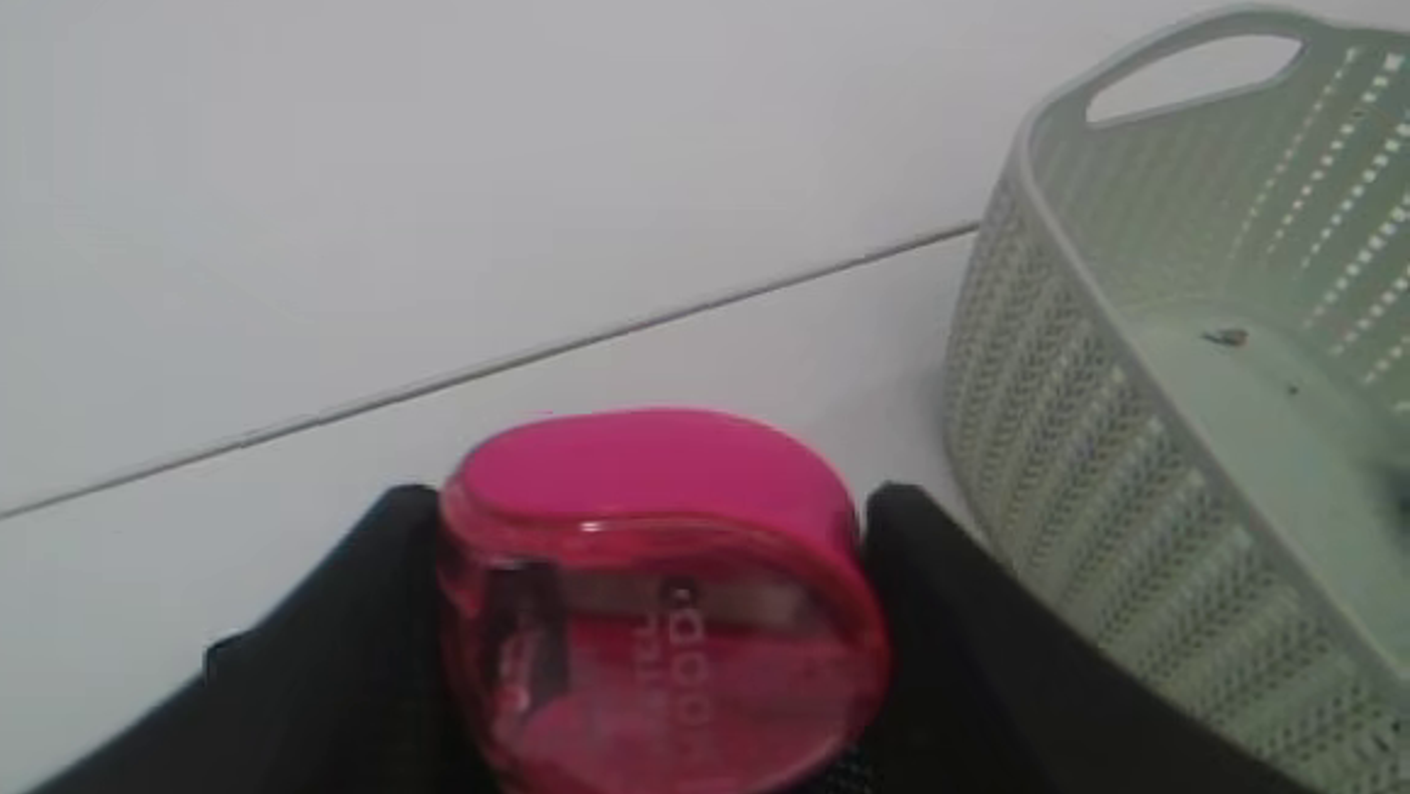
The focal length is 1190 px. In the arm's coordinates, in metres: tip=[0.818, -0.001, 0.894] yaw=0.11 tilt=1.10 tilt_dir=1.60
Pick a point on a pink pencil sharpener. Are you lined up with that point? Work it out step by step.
Pink pencil sharpener: pixel (656, 602)
Where the gripper would land if lowered vertically: (654, 573)
Gap right in the picture ≈ -0.003 m
Gap up in the picture ≈ -0.011 m
Picture right, in the arm's axes = (cos(yaw), sin(yaw)) = (cos(0.11), sin(0.11)) = (0.994, 0.110)
Picture up, in the arm's axes = (-sin(yaw), cos(yaw)) = (-0.110, 0.994)
Move = gap right × picture right + gap up × picture up = -0.003 × (0.994, 0.110) + (-0.011) × (-0.110, 0.994) = (-0.002, -0.011) m
Target = tip + move = (0.818, -0.001) + (-0.002, -0.011) = (0.816, -0.012) m
Distance to move = √((-0.002)² + (-0.011)²) = 0.011 m
Lined up (within 0.02 m)? 0.011 < 0.02, so yes
